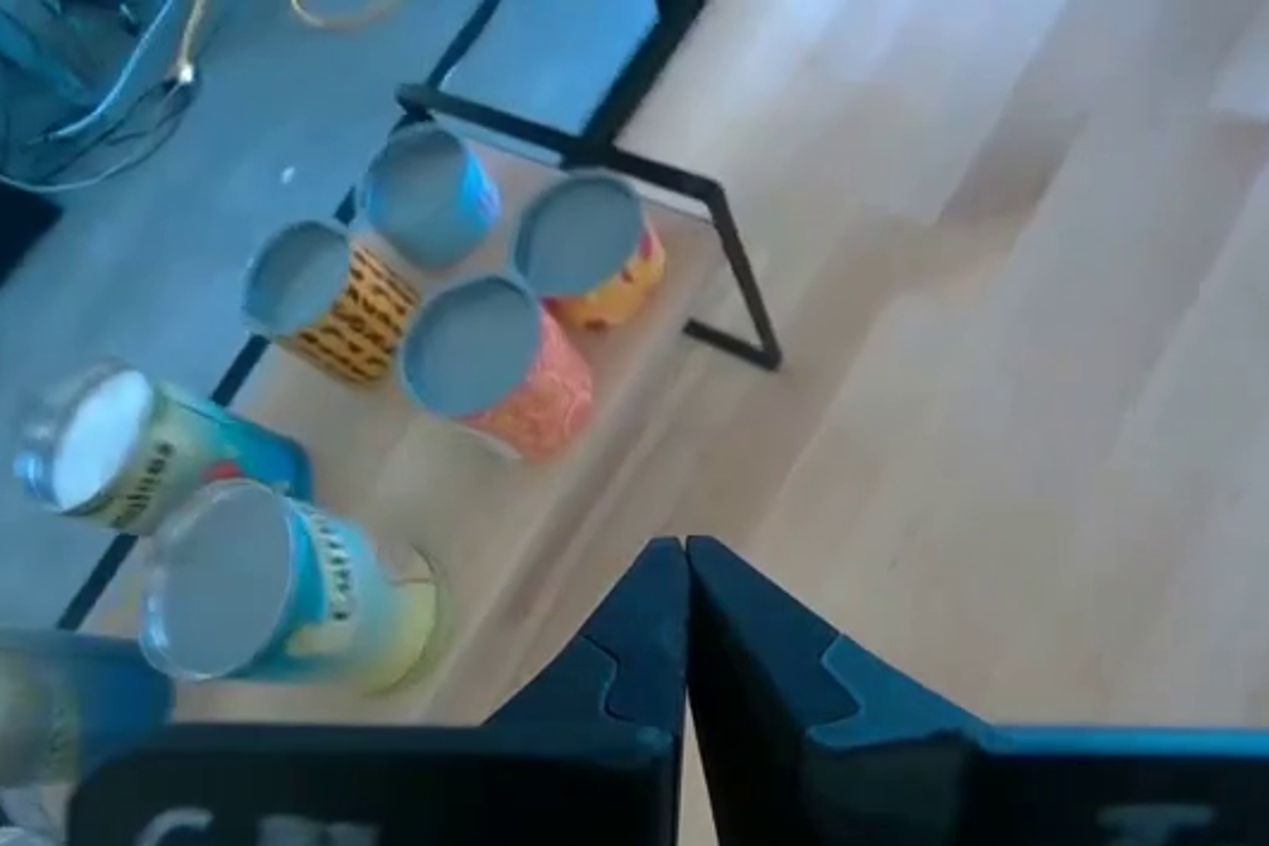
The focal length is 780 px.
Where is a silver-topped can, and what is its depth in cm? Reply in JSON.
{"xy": [132, 440], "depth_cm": 30.3}
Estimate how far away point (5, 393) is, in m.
2.18
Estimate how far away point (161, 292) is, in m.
2.09
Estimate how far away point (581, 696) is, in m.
0.06
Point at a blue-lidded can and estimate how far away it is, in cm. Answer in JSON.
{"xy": [292, 598], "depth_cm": 25.3}
